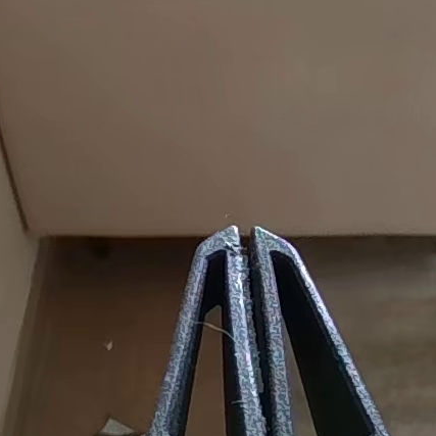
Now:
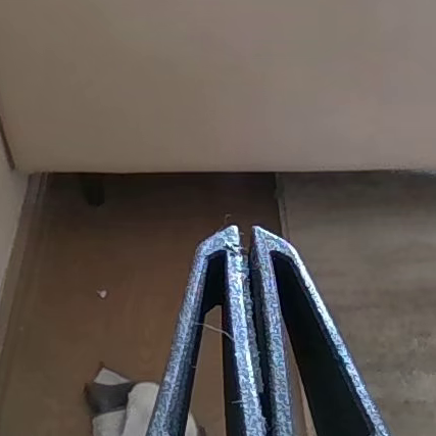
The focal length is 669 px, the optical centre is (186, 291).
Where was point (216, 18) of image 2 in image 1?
[213, 111]
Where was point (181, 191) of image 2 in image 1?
[180, 244]
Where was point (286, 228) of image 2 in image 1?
hidden
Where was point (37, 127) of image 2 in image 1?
[50, 198]
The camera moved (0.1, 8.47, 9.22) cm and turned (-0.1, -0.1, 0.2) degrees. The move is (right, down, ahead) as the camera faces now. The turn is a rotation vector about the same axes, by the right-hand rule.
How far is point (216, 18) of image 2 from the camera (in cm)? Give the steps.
Match in image 1: (213, 111)
Lens distortion: small
Without the rotation = (213, 111) rotated by (0.1, 0.1, -0.2) degrees = (214, 110)
Disparity in y = 110 − 18 = 92 px
Pixels from centre = 110 − 291 = -181 px
Depth = (focal length × move down − pixels from centre × move ahead) / disparity = (669 × 8.47 − (-181) × 9.22) / 92 = (5666.43 − (-1668.82)) / 92 = 7335.25 / 92 = 79.7 cm
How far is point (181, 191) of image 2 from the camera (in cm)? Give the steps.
Match in image 1: (180, 244)
Lens distortion: small
Without the rotation = (180, 244) rotated by (0.1, 0.1, -0.2) degrees = (181, 243)
Disparity in y = 243 − 191 = 52 px
Pixels from centre = 243 − 291 = -48 px
Depth = (focal length × move down − pixels from centre × move ahead) / disparity = (669 × 8.47 − (-48) × 9.22) / 52 = (5666.43 − (-442.56)) / 52 = 6108.99 / 52 = 117.5 cm
